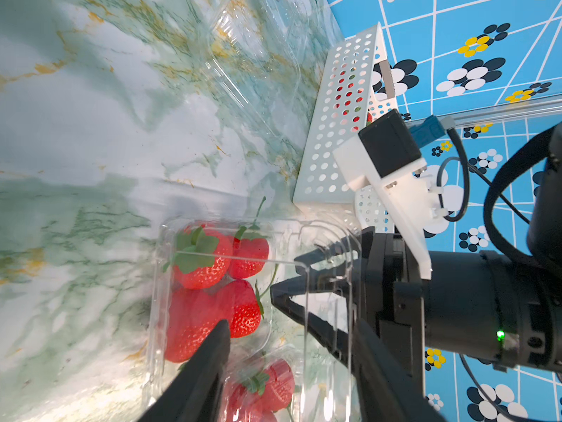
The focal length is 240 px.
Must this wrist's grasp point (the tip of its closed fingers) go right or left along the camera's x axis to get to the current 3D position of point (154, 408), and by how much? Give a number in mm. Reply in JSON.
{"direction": "left", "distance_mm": 33}

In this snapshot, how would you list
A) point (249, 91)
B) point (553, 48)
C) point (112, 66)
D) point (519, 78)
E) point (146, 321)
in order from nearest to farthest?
1. point (112, 66)
2. point (146, 321)
3. point (249, 91)
4. point (553, 48)
5. point (519, 78)

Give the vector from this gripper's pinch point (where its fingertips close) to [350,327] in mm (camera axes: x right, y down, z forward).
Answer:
(38, 18, 43)

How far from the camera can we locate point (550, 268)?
11.2 centimetres

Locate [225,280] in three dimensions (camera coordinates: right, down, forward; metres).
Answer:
(-0.039, 0.045, 0.172)

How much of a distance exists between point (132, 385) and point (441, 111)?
2.955 feet

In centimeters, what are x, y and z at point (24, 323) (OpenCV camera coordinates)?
(-11.7, 4.7, 11.3)

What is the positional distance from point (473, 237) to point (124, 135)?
0.840 metres

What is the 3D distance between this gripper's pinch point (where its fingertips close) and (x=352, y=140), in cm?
10.3

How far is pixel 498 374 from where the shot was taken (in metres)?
0.605

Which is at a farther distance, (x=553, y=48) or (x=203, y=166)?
(x=553, y=48)

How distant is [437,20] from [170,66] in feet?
1.763

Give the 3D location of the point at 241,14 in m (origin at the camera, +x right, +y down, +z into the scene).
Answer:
(-0.038, -0.176, 0.218)

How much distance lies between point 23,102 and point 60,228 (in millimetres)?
57

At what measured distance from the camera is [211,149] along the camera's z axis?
0.195 meters

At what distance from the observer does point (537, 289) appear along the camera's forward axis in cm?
11.8

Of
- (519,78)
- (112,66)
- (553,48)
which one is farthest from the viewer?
(519,78)

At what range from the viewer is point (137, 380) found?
0.503 feet

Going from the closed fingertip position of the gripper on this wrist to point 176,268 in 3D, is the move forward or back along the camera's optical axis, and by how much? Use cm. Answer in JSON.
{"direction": "forward", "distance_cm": 6.4}

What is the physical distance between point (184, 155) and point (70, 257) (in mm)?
86

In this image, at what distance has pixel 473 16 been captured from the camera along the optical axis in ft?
1.378

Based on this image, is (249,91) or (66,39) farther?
(249,91)

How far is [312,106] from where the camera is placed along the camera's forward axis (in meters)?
0.338

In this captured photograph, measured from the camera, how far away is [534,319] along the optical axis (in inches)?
4.54

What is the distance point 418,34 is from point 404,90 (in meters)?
0.178

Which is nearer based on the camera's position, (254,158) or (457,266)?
(457,266)

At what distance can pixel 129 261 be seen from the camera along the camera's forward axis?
147 millimetres
